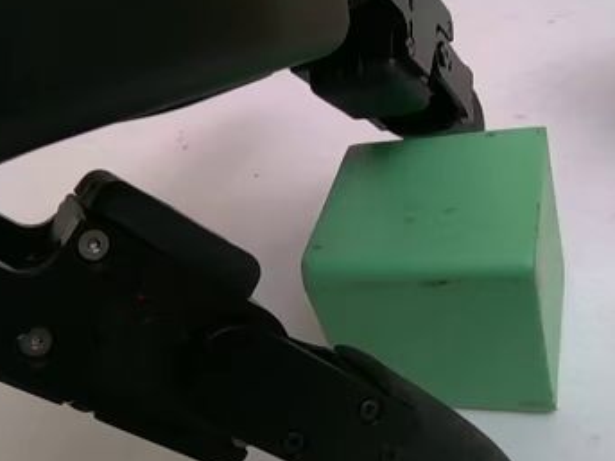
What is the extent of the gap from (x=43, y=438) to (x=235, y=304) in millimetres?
144

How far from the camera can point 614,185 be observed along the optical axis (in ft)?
0.683

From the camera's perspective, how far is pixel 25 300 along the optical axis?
0.263 ft

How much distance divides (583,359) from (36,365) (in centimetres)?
14.0

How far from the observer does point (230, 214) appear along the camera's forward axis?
0.254m

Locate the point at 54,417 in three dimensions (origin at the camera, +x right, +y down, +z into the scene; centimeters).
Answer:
(-7.7, 5.6, 21.2)

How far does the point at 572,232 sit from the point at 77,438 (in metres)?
0.155

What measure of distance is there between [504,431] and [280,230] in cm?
10.1

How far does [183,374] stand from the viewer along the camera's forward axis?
0.092 meters

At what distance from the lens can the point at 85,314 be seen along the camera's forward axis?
84 millimetres

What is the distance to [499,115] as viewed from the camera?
0.241m

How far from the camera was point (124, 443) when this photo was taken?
0.200m

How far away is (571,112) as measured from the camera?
23.2cm

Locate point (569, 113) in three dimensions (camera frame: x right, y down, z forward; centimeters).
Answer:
(8.6, -3.8, 23.2)

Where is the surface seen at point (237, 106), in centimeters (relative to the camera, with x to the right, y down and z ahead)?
(-3.1, -5.4, 30.4)

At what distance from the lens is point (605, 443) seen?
0.165m
